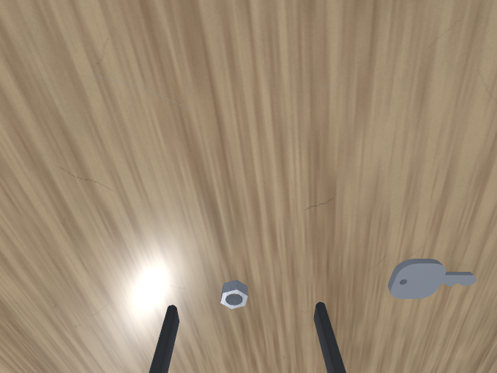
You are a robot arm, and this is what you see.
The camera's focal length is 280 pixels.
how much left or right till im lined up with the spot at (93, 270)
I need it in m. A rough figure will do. For the spot at (93, 270): 0.08 meters left.
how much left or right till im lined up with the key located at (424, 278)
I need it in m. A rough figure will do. For the key located at (424, 278): 0.09 meters right.
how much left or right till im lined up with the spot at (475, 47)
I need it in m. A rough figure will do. For the spot at (475, 47): 0.08 meters right.
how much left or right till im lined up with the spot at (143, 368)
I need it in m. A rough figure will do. For the spot at (143, 368): 0.07 meters left.
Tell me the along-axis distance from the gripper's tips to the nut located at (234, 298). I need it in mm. Approximately 11 millimeters.
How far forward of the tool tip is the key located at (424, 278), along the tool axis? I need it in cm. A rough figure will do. 1 centimeter from the fingertips.
